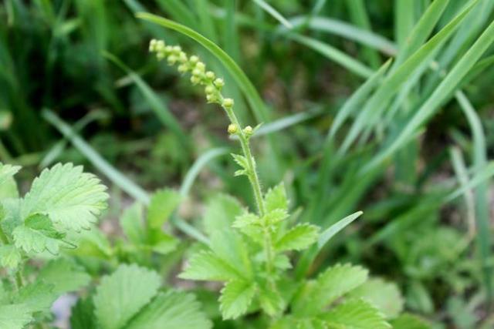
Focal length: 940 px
1. Looking at this photo, what's the depth of the grass blade located at [152, 100]? Answer in millimeters. Roughly is fine.
roughly 562 mm
2. dist the spot at pixel [109, 154] to the small green leaflet located at [65, 196]? Answer in millimeters. Roughly is fine.
roughly 262 mm
3. distance the cluster of buds located at [194, 70] and the grass blade located at [152, 100]
Answer in millimeters. Roughly is fine.
roughly 163 mm
4. What's the z-distance of the cluster of buds from the camera? Answer in millimeters. Roughly is fine.
roughly 402 mm
